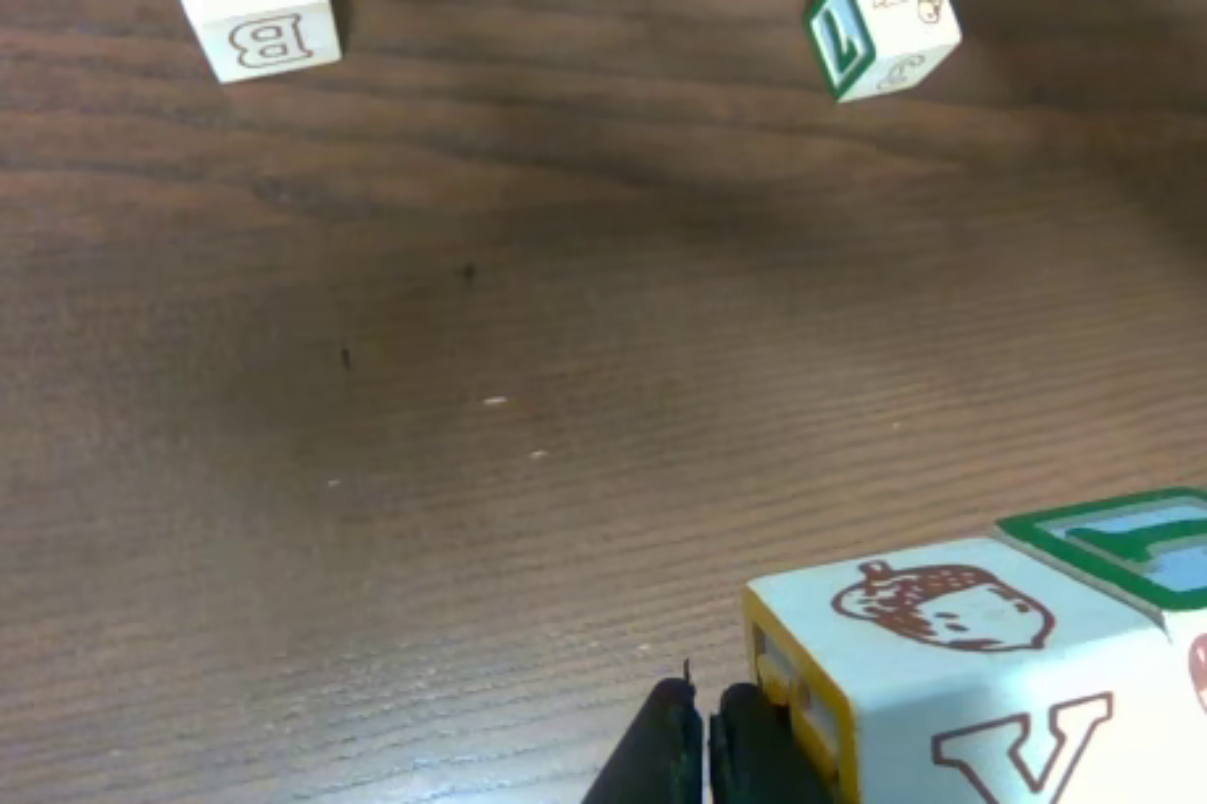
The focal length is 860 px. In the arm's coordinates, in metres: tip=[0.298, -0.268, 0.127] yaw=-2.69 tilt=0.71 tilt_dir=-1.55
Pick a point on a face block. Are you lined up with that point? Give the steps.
Face block: at (974, 676)
Where the gripper would land if lowered straight down: (534, 642)
Error right in the image ≈ 0.019 m
Error up in the image ≈ 0.007 m (measured in the arm's xy plane; from this camera angle, the point appears below the landing spot)
Image right, in the arm's axes = (cos(yaw), sin(yaw)) = (cos(-2.69), sin(-2.69)) = (-0.900, -0.436)
Image up, in the arm's axes = (-sin(yaw), cos(yaw)) = (0.436, -0.900)
Move = error right × image right + error up × image up = 0.019 × (-0.900, -0.436) + 0.007 × (0.436, -0.900) = (-0.014, -0.015) m
Goal = tip + move = (0.298, -0.268) + (-0.014, -0.015) = (0.284, -0.283) m
Length of the move = √((-0.014)² + (-0.015)²) = 0.021 m
Lined up (within 0.02 m)? 0.021 ≥ 0.02, so no
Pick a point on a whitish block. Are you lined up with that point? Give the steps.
Whitish block: at (879, 19)
Where the gripper would land if lowered straight down: (534, 642)
Error right in the image ≈ 0.083 m
Error up in the image ≈ 0.172 m
Image right, in the arm's axes = (cos(yaw), sin(yaw)) = (cos(-2.69), sin(-2.69)) = (-0.900, -0.436)
Image up, in the arm's axes = (-sin(yaw), cos(yaw)) = (0.436, -0.900)
Move = error right × image right + error up × image up = 0.083 × (-0.900, -0.436) + 0.172 × (0.436, -0.900) = (0.000, -0.191) m
Goal = tip + move = (0.298, -0.268) + (0.000, -0.191) = (0.298, -0.459) m
Length of the move = √(0.000² + (-0.191)²) = 0.191 m
Lined up (within 0.02 m)? 0.191 ≥ 0.02, so no
